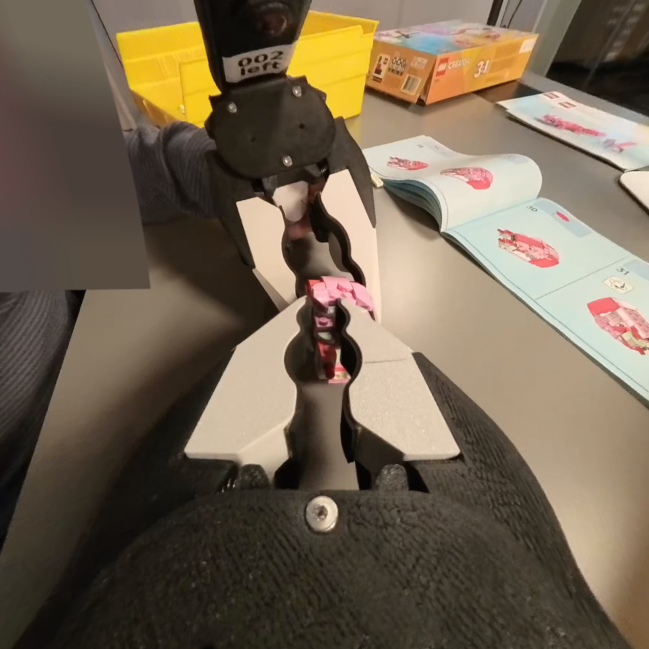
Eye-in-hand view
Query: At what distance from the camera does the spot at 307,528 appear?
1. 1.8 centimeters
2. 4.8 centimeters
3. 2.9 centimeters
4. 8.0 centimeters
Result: 2. 4.8 centimeters
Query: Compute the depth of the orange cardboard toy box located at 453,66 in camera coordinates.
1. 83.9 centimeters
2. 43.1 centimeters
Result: 2. 43.1 centimeters
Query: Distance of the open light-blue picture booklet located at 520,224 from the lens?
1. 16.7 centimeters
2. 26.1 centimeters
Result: 2. 26.1 centimeters
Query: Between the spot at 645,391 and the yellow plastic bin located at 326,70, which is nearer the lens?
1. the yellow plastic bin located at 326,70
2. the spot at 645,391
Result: 2. the spot at 645,391
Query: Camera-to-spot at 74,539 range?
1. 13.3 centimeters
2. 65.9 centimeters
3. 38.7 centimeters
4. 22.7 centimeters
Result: 1. 13.3 centimeters
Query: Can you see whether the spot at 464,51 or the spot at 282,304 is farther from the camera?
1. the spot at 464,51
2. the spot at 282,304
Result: 1. the spot at 464,51
